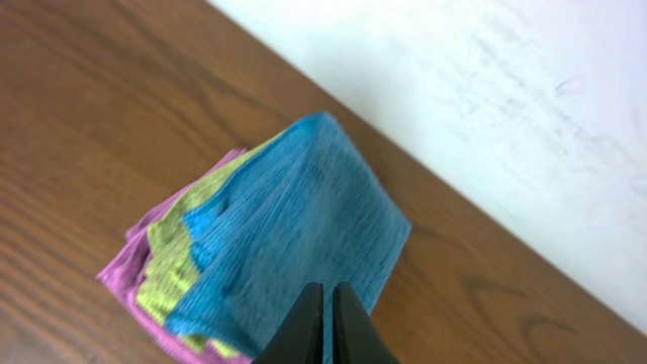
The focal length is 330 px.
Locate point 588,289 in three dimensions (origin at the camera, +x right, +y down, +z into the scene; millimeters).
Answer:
(384, 156, 475)

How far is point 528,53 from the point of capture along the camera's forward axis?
29.9 cm

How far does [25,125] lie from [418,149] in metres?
0.404

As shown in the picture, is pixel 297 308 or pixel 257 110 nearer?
pixel 297 308

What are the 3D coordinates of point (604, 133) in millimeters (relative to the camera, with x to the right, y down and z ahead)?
(275, -48, 321)

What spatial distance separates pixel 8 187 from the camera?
10.08 inches

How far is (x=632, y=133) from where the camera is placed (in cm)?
31.1

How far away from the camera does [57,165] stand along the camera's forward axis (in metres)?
0.273

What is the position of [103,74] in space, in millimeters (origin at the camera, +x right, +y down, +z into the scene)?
(-213, -104, 311)

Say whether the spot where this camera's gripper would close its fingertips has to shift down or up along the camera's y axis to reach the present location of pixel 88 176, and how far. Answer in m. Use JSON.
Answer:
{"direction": "up", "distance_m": 0.039}

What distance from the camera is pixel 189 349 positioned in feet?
0.783

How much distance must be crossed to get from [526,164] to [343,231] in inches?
11.23

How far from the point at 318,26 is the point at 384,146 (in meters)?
0.160

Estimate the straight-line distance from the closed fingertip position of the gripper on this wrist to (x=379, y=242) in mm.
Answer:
145

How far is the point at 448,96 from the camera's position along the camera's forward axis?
1.194ft

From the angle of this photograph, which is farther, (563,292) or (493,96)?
(563,292)

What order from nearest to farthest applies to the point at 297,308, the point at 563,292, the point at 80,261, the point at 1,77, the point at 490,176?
the point at 297,308
the point at 80,261
the point at 1,77
the point at 490,176
the point at 563,292

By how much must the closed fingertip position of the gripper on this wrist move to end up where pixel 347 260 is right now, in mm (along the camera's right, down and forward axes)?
(14, 16, 116)

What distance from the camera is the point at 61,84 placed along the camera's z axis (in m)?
0.295

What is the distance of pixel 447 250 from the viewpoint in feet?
1.297

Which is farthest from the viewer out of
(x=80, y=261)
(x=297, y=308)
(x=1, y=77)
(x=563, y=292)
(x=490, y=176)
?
(x=563, y=292)

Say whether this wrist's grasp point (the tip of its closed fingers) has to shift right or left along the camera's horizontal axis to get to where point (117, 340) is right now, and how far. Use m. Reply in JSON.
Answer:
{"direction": "left", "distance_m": 0.160}

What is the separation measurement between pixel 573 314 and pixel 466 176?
0.787 ft

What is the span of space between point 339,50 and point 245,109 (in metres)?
0.129

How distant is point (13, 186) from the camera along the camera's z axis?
0.257 meters

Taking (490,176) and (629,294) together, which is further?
(629,294)

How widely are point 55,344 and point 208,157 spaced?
18.6 centimetres
